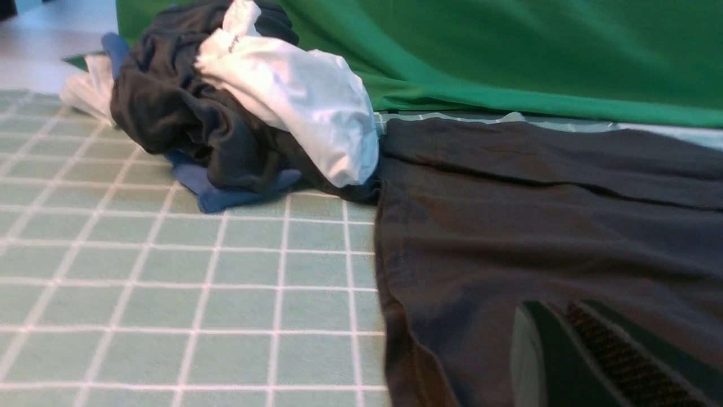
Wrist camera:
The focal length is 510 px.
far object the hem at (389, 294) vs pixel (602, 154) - pixel (602, 154)
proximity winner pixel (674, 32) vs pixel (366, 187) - pixel (366, 187)
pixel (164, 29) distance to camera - 37.5 cm
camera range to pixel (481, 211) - 42.5 cm
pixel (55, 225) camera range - 36.9 cm
